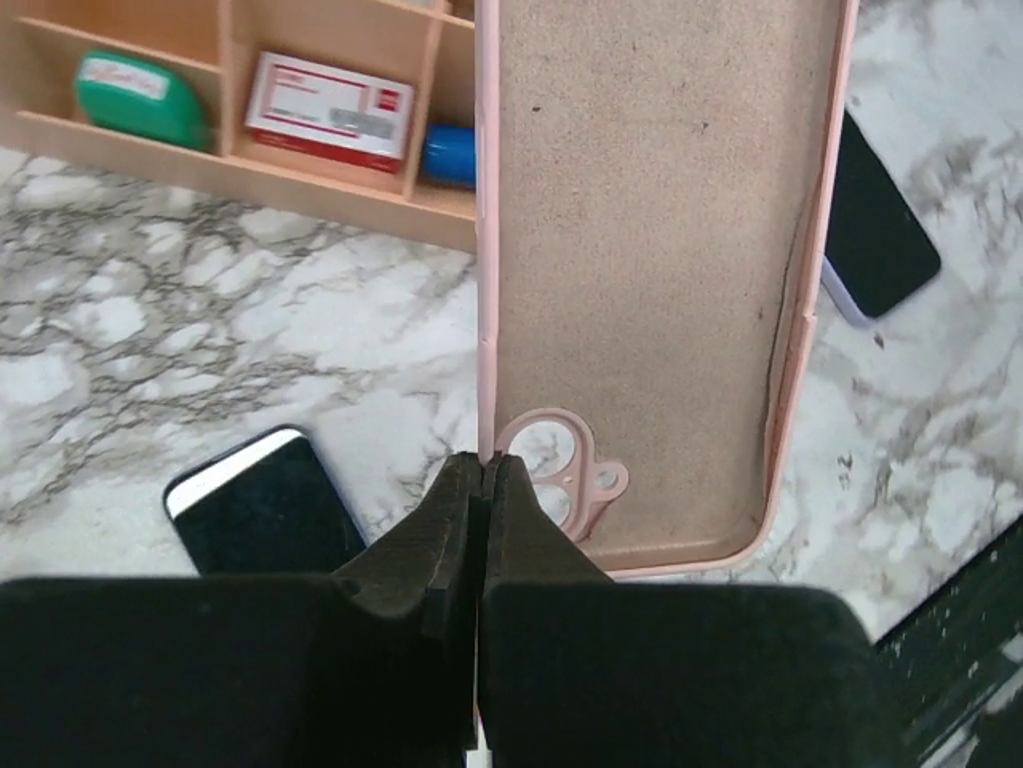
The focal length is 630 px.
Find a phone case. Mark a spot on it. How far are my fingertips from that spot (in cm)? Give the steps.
Where the fingertips would meet: pixel (488, 471), depth: about 14.9 cm
Phone case: pixel (659, 140), depth: about 13.3 cm
Ahead = object depth - fingertip depth = 13.3 - 14.9 = -1.6 cm
Right of the fingertips: about 3.7 cm
Down from the fingertips: about -7.3 cm
Distance = sqrt(ahead^2 + right^2 + down^2) = sqrt((-1.6)^2 + 3.7^2 + (-7.3)^2) = 8.3 cm
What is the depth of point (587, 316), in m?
0.142
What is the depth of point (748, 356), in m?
0.150
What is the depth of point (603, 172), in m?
0.134
